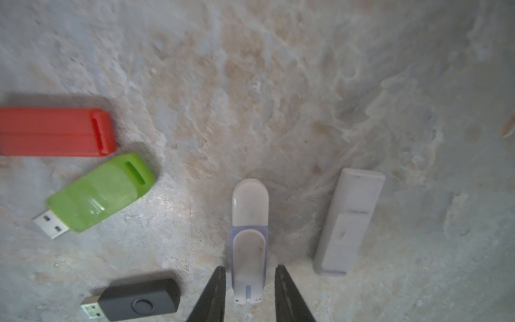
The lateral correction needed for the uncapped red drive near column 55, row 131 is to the left.
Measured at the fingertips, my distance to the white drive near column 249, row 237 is 2.5 cm.
